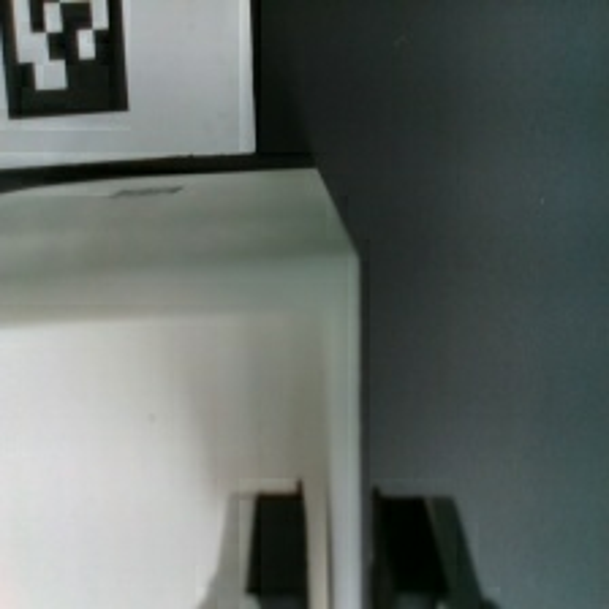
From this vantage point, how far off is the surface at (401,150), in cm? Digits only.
18.0
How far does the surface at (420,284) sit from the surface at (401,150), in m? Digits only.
0.034
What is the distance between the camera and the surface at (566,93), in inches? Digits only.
7.1
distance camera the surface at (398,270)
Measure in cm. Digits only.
18.6
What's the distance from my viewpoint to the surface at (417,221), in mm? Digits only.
184
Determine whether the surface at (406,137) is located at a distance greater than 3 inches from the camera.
yep
